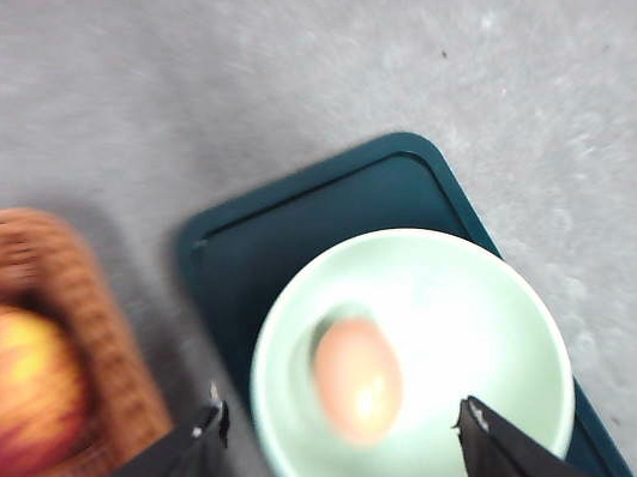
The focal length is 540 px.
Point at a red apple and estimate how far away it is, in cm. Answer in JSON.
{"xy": [19, 398], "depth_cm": 20.6}
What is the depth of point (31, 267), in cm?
24.5
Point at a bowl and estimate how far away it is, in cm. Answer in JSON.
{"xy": [468, 327], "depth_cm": 28.2}
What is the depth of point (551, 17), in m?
0.368
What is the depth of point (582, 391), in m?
0.301
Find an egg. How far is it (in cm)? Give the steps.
Pixel: (355, 368)
Endpoints: (341, 320), (376, 441)
Apparent size = √((376 - 341)² + (441 - 320)²) = 126 px
True size ≈ 6.4 cm
Distance from the camera = focal length × true size / apparent size = 540 × 6.4 / 126 = 27.4 cm
